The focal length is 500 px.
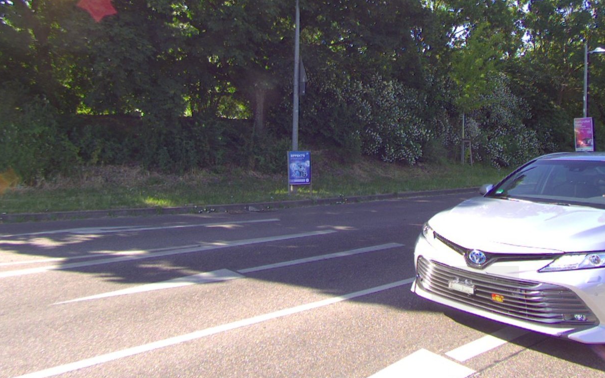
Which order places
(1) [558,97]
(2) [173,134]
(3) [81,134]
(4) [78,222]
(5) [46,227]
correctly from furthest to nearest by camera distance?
(1) [558,97] > (2) [173,134] > (3) [81,134] > (4) [78,222] > (5) [46,227]

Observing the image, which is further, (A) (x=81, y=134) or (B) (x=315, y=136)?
(B) (x=315, y=136)

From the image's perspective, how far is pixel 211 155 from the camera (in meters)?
15.2

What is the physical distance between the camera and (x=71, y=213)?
10.1 meters

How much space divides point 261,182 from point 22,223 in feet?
23.1

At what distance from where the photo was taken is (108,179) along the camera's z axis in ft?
43.5

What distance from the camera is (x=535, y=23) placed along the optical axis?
89.4 ft

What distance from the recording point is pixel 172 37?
12.9 m

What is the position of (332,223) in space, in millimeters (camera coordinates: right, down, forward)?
(579, 626, 9683)

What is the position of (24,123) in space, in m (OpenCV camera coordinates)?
(-7.15, -1.62, 12.81)

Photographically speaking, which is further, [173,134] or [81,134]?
[173,134]

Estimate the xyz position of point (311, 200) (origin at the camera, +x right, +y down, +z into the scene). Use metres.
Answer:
(0.22, 0.28, 12.92)

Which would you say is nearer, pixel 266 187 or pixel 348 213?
pixel 348 213

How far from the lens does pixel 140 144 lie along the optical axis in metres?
15.2

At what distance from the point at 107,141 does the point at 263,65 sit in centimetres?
556

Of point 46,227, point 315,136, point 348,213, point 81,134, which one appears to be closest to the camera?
point 46,227

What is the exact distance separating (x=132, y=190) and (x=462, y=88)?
1590cm

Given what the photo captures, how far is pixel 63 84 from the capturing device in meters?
15.3

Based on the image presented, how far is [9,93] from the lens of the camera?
1392 centimetres

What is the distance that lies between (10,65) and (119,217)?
8.98m

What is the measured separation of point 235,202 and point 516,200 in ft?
25.9

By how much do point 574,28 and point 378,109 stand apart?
1451 cm

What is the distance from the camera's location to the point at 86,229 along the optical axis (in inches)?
344
